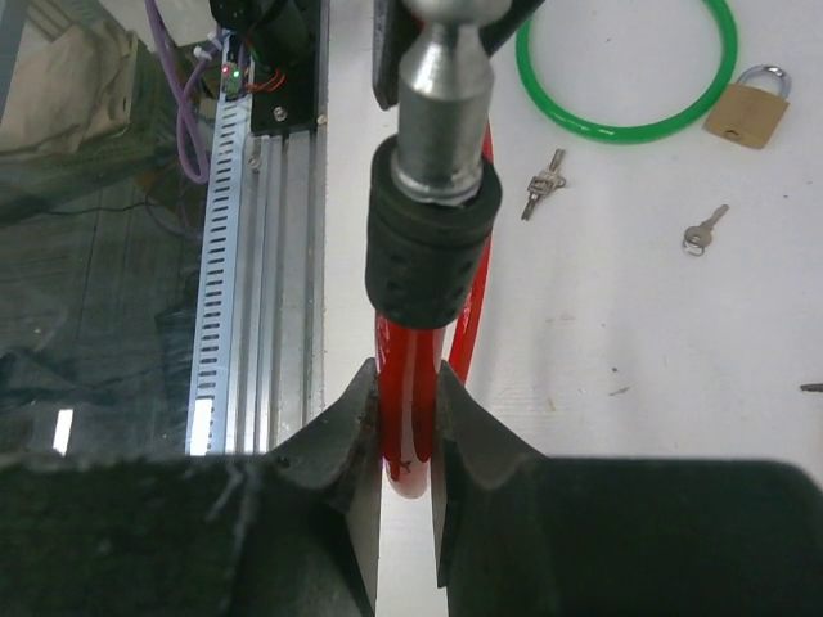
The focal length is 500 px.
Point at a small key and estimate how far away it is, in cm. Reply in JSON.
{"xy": [698, 237], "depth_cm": 38.7}
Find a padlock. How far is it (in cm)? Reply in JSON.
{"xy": [747, 115], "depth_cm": 39.3}
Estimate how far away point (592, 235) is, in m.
0.41
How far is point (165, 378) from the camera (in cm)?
45.7
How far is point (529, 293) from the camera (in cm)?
40.5
